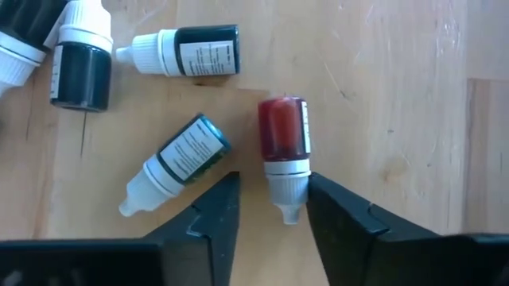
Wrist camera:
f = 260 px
Q: If I'm looking into the lens and want the red bottle at (x=283, y=130) moved next to the teal bottle at (x=179, y=162), do I move it to my left or right?
A: right
Q: If things can only be pushed leftward in the camera's view, which of the red bottle at (x=283, y=130) or the teal bottle at (x=179, y=162) should be pushed to widen the gap between them?
A: the teal bottle
